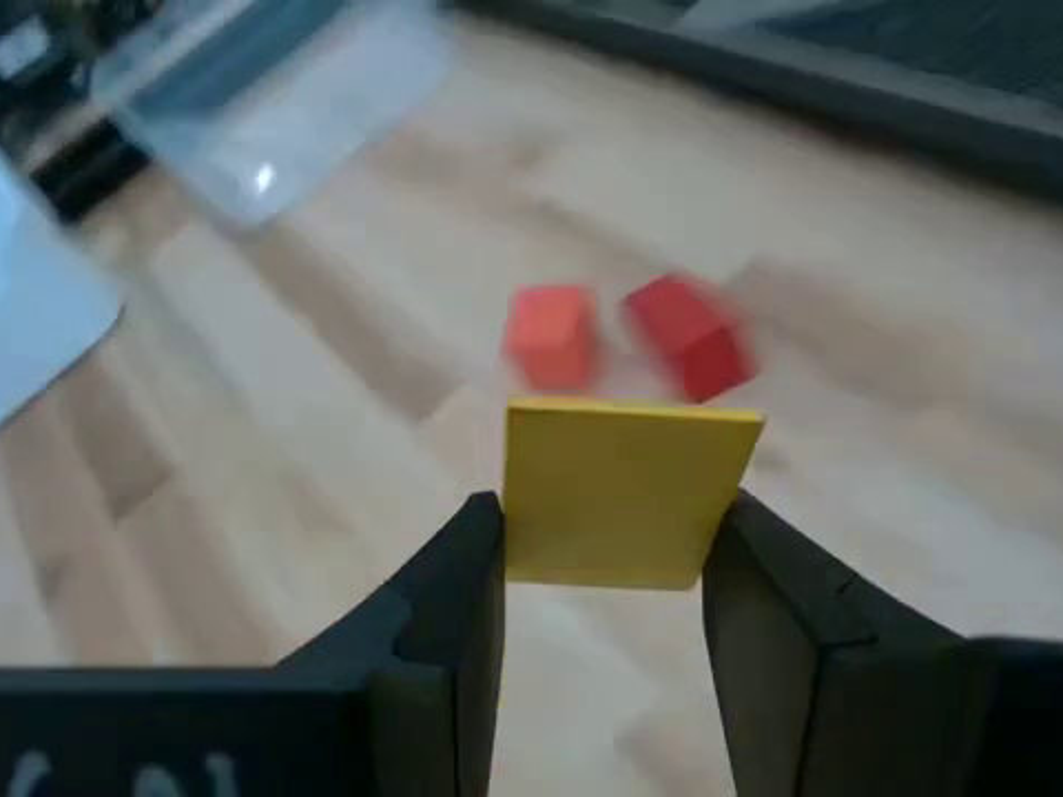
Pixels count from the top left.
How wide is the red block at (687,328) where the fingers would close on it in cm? approximately 3.1 centimetres
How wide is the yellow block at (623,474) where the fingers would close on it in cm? approximately 2.9 centimetres
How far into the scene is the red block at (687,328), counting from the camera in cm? approximately 27.2 centimetres
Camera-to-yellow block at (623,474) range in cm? approximately 8.9 centimetres
